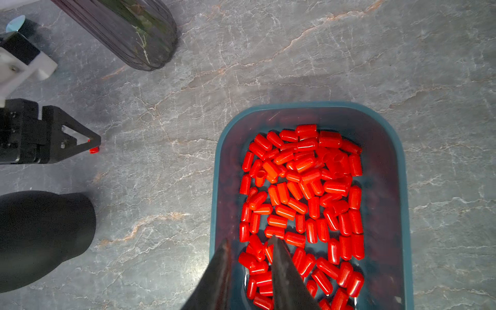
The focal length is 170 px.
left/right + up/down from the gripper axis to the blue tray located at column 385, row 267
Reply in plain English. The alignment correction needed for the blue tray located at column 385, row 267 in the end effector's frame is 4.7 inches to the right and 2.7 inches down.
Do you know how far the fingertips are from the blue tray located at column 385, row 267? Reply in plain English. From the fingertips, the distance to the blue tray comes to 5.6 inches.
